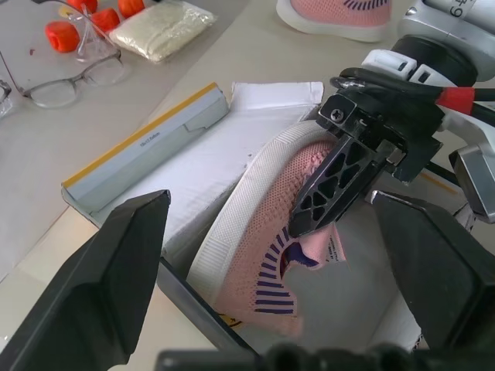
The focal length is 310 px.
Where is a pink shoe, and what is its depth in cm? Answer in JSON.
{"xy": [356, 19], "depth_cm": 38.3}
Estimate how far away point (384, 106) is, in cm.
16.0
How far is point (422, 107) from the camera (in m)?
0.157
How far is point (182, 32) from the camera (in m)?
0.365
